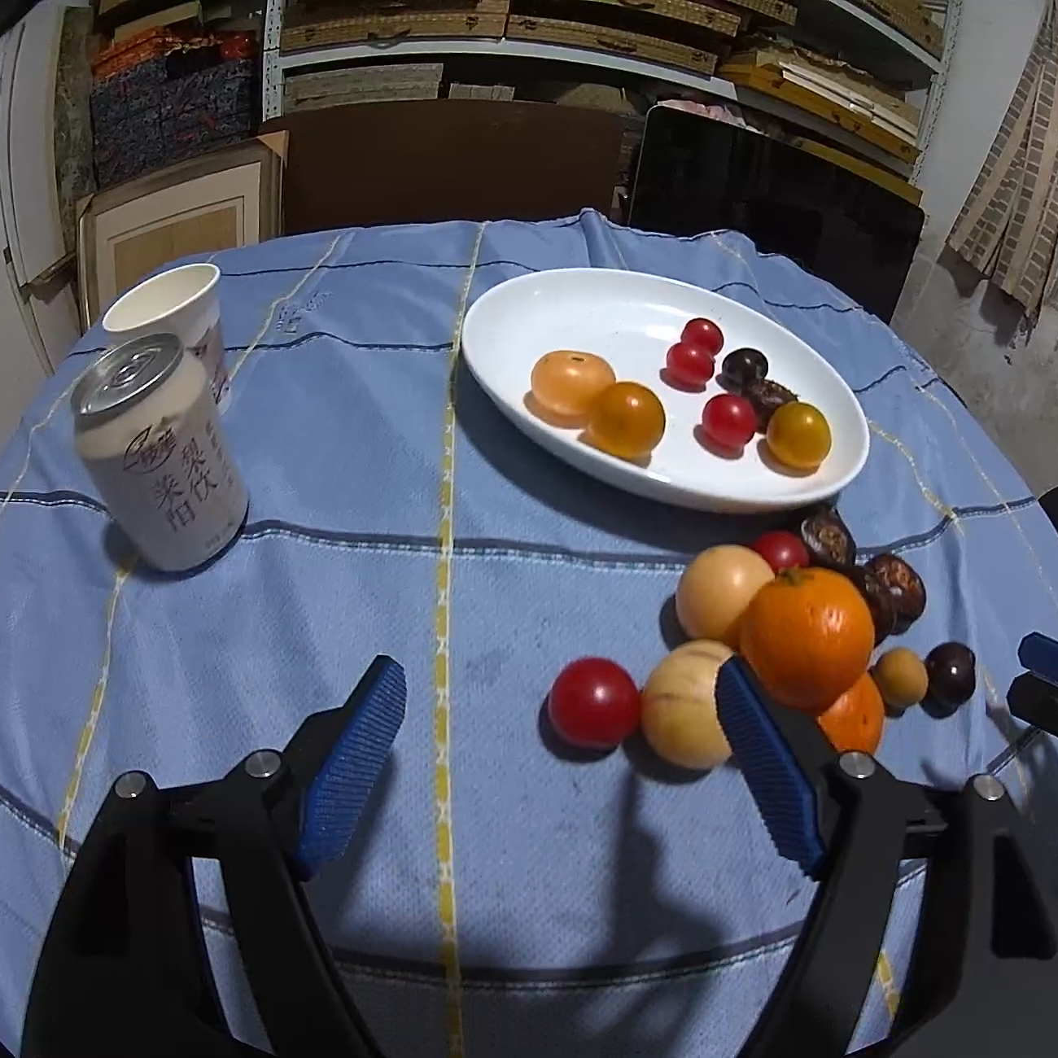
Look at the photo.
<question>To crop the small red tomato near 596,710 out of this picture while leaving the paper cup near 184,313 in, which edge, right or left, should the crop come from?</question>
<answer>right</answer>
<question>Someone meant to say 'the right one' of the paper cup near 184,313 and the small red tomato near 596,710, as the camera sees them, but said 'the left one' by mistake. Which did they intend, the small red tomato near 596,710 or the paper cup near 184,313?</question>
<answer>the small red tomato</answer>
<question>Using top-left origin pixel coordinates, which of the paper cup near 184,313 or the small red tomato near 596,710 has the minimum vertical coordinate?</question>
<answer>the paper cup</answer>
